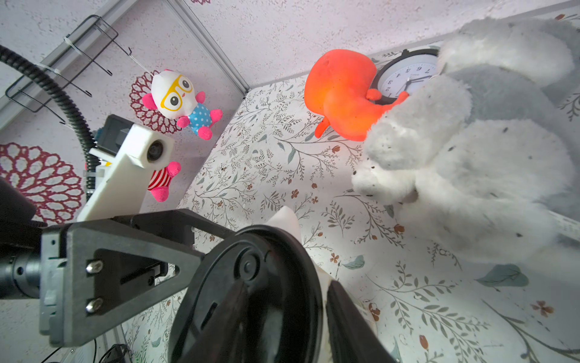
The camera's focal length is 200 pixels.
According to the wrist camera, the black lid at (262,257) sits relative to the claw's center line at 1.0 cm up.
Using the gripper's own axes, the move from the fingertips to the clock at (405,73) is 18.8 cm right, 8.2 cm up and 30.2 cm forward.
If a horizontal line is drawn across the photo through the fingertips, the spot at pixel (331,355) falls below it.
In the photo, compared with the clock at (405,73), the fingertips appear lower.
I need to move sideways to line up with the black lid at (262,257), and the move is 1.3 cm left.
